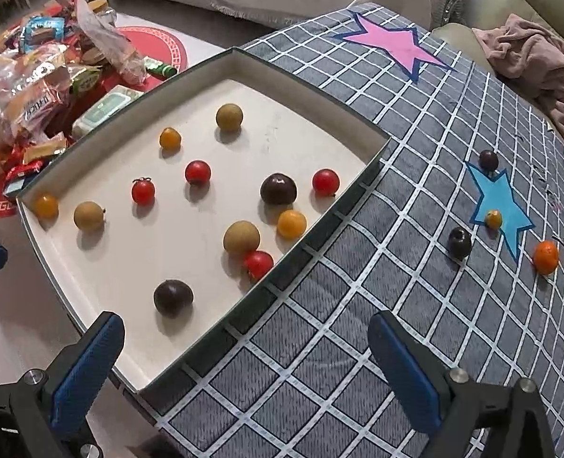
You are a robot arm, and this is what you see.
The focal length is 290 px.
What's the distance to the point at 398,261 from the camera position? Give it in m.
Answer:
0.236 m
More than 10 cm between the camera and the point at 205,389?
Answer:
Yes
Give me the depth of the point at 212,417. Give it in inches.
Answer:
6.6 in
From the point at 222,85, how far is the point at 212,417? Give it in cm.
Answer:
32.9 cm
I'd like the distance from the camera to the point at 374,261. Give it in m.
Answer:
0.232 m
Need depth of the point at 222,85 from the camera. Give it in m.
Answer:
0.303 m
